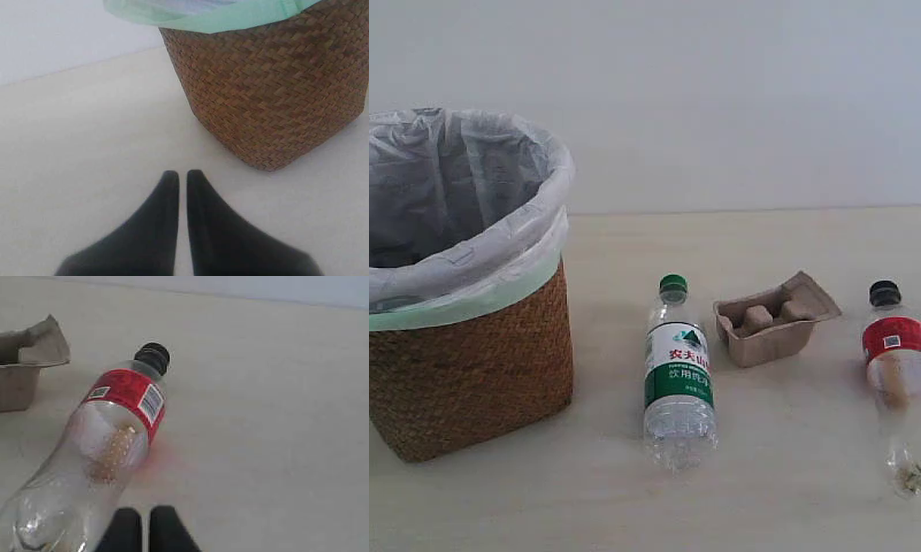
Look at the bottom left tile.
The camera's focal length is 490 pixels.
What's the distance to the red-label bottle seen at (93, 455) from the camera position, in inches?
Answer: 12.8 inches.
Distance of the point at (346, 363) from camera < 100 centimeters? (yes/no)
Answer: Yes.
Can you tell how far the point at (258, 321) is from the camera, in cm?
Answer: 61.8 centimeters.
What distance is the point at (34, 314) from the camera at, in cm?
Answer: 56.2 centimeters.
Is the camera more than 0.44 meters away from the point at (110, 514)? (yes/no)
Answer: No.
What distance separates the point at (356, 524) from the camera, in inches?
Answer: 14.3 inches.
